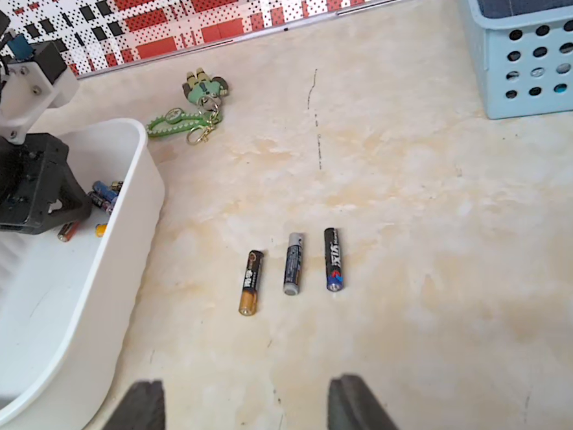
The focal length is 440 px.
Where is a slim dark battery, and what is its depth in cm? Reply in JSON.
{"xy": [329, 233], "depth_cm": 30.1}
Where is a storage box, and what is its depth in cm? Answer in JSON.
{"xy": [541, 63], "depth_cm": 29.1}
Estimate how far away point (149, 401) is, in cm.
9.0
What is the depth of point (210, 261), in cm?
33.1
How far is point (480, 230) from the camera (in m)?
0.28
